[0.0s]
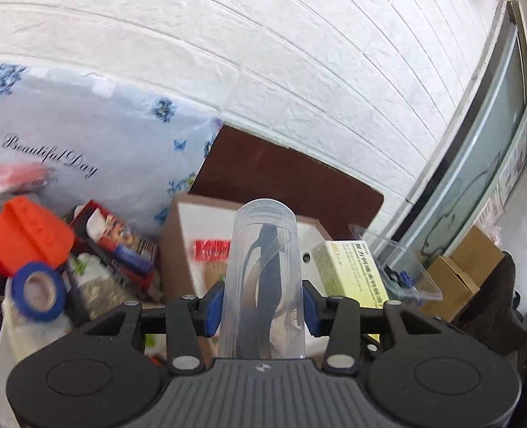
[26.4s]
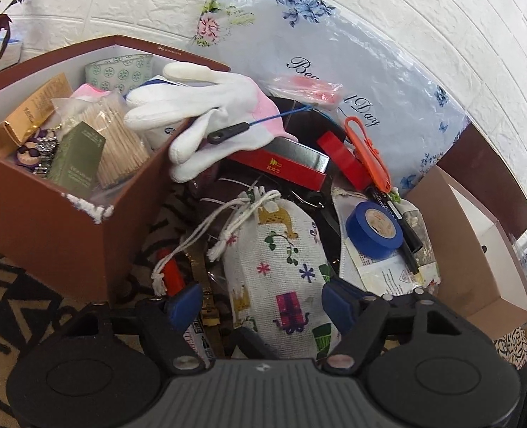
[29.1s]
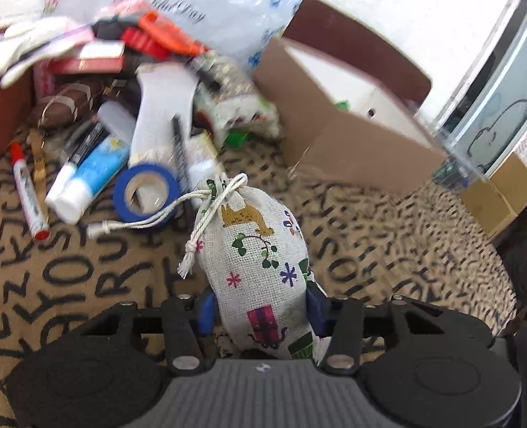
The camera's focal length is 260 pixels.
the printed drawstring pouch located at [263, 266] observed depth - 122 millimeters
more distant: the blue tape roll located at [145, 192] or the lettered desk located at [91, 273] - the blue tape roll
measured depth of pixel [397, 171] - 394 millimeters
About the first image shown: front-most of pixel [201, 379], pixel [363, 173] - pixel [201, 379]
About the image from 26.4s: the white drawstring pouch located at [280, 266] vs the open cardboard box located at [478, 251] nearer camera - the white drawstring pouch
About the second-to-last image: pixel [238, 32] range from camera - 308 millimeters
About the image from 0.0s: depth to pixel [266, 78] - 391 millimeters
